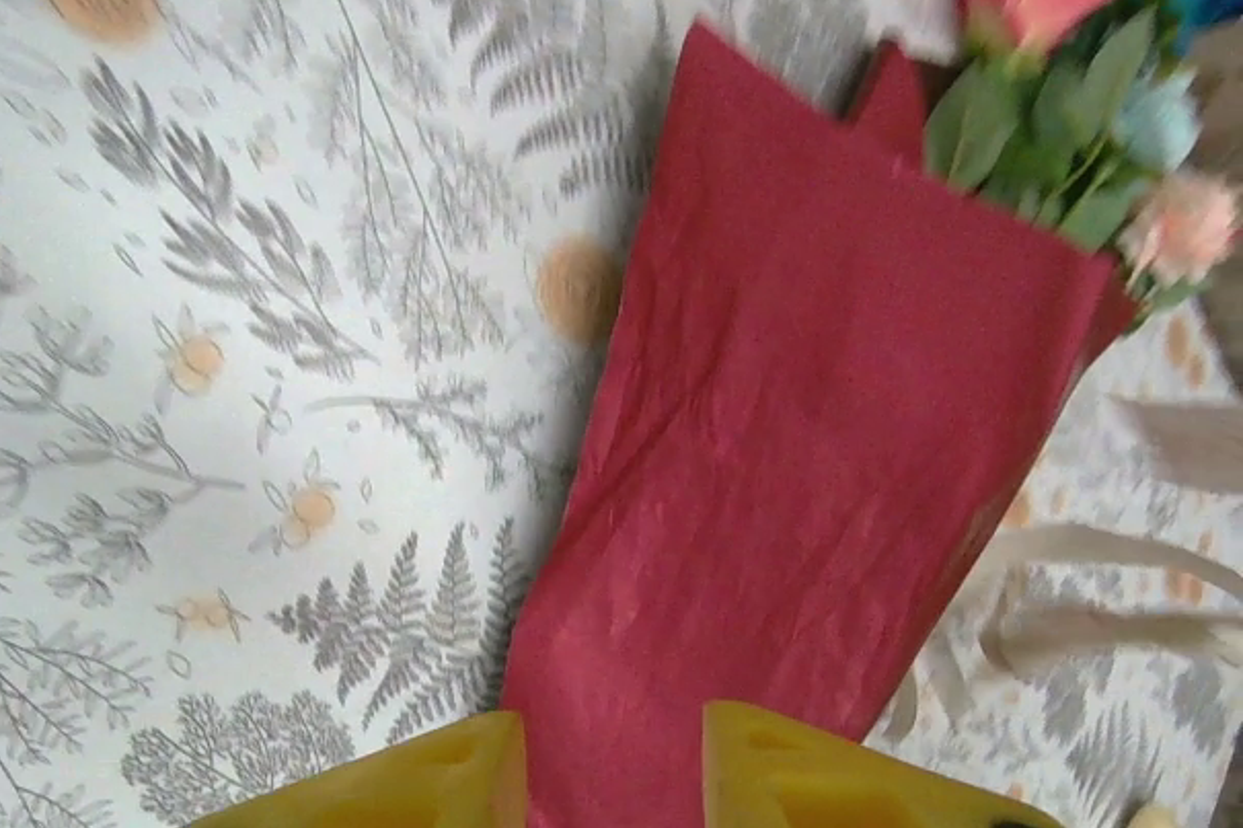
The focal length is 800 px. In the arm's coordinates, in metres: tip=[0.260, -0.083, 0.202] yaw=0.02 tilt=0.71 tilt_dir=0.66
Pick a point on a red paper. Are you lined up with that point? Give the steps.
Red paper: at (847, 352)
Where the gripper would land if it went straight down: (257, 538)
Gap right in the picture: about 0.239 m
Gap up in the picture: about 0.063 m
Picture right, in the arm's axes = (cos(yaw), sin(yaw)) = (cos(0.02), sin(0.02)) = (1.000, 0.020)
Picture up, in the arm's axes = (-sin(yaw), cos(yaw)) = (-0.020, 1.000)
Move = gap right * picture right + gap up * picture up = 0.239 * (1.000, 0.020) + 0.063 * (-0.020, 1.000) = (0.238, 0.068) m
Target = tip + move = (0.260, -0.083) + (0.238, 0.068) = (0.498, -0.015) m
Distance to move = sqrt(0.238^2 + 0.068^2) = 0.248 m
Lined up (within 0.02 m)? 0.248 >= 0.02, so no
